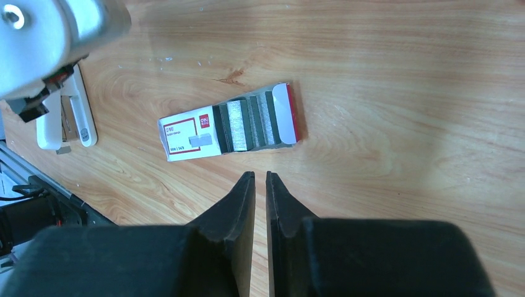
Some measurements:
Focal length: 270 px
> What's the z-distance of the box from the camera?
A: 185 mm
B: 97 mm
A
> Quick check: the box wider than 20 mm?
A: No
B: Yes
B
